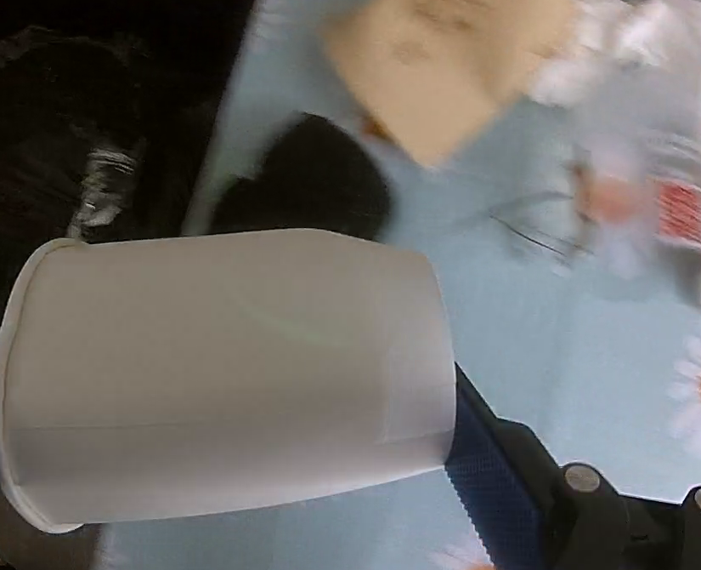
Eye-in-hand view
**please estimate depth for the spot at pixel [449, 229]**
0.214 meters.

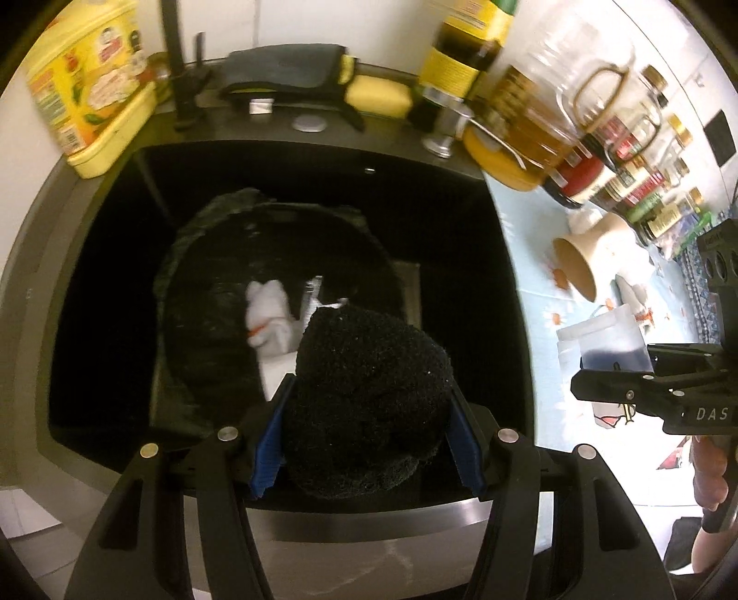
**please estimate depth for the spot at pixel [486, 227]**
0.272 meters.

